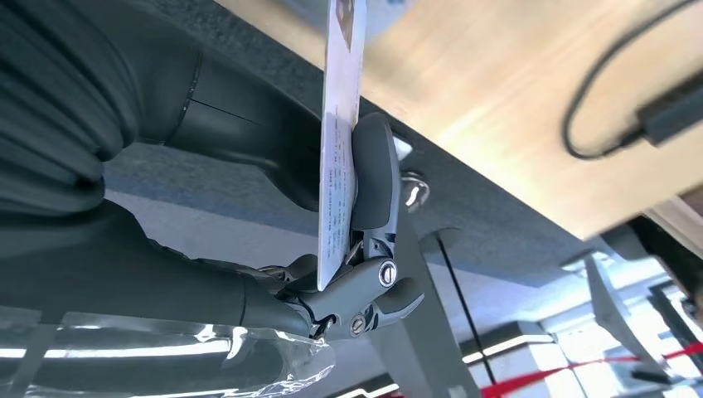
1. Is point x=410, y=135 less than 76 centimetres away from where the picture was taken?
No.
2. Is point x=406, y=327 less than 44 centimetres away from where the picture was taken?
No.
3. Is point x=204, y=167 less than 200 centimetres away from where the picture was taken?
Yes.
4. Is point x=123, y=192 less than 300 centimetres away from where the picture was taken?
Yes.
